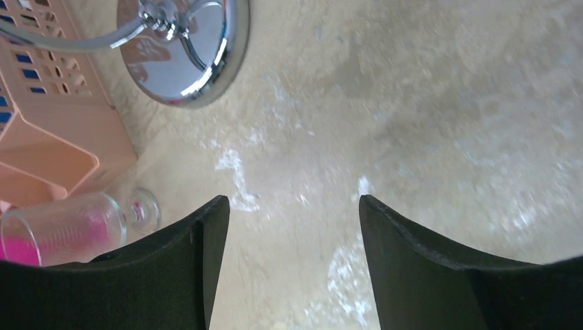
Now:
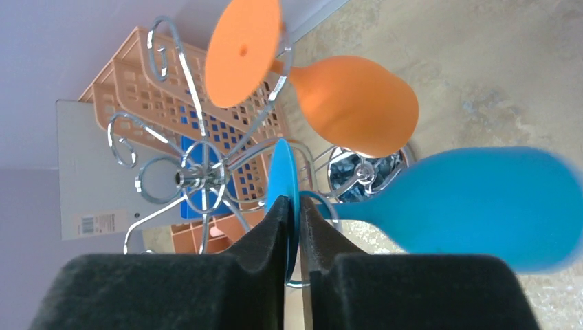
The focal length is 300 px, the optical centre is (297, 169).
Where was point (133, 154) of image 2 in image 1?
out of view
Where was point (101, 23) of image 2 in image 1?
out of view
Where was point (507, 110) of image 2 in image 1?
out of view
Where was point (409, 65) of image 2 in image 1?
out of view
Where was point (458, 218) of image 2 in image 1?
out of view
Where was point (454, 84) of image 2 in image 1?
out of view
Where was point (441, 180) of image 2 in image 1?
out of view
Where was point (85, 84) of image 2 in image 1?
out of view
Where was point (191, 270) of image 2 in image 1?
on the gripper
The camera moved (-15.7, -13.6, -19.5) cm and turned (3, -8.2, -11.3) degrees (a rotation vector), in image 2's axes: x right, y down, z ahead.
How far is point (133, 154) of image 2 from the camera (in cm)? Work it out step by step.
In image 1: out of view, so can't triangulate
Depth ≈ 54.1 cm
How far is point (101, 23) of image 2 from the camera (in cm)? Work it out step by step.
In image 1: out of view, so can't triangulate
Depth ≈ 42.5 cm
